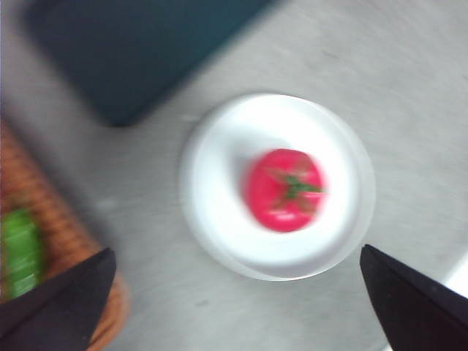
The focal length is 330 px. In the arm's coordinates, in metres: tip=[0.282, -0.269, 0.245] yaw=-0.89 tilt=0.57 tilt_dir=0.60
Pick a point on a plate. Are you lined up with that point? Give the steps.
Plate: at (213, 220)
Spot straight below the gripper: (230, 250)
Offset right in the picture: about -0.017 m
Offset up in the picture: about 0.029 m
Picture right, in the arm's axes = (cos(yaw), sin(yaw)) = (cos(-0.89), sin(-0.89)) = (0.629, -0.777)
Picture up, in the arm's axes = (-sin(yaw), cos(yaw)) = (0.777, 0.629)
Move = offset right * picture right + offset up * picture up = -0.017 * (0.629, -0.777) + 0.029 * (0.777, 0.629) = (0.012, 0.031) m
New position = tip + move = (0.282, -0.269) + (0.012, 0.031) = (0.294, -0.238) m
Length of the move = sqrt(0.012^2 + 0.031^2) = 0.033 m
Lined up (within 0.02 m)? 0.033 >= 0.02, so no
